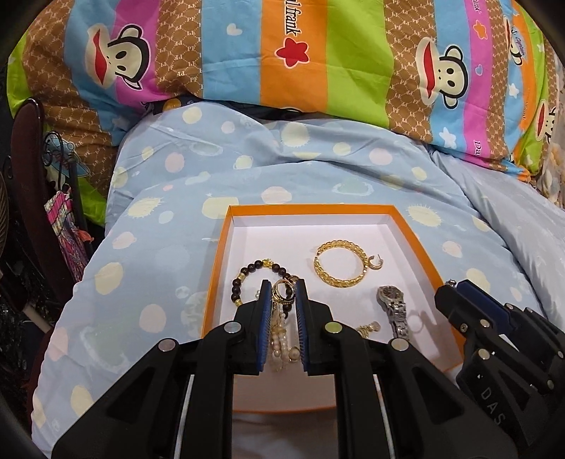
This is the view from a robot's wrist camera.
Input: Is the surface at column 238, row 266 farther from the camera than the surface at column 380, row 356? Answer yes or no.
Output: yes
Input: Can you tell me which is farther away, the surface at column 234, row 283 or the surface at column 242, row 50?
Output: surface at column 242, row 50
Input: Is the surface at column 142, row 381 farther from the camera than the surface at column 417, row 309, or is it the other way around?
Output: surface at column 417, row 309
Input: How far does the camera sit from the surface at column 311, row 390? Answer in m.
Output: 0.125
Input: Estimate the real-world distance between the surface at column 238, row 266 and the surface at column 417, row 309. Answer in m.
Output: 0.184
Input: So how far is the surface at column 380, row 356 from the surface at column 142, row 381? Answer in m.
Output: 0.085
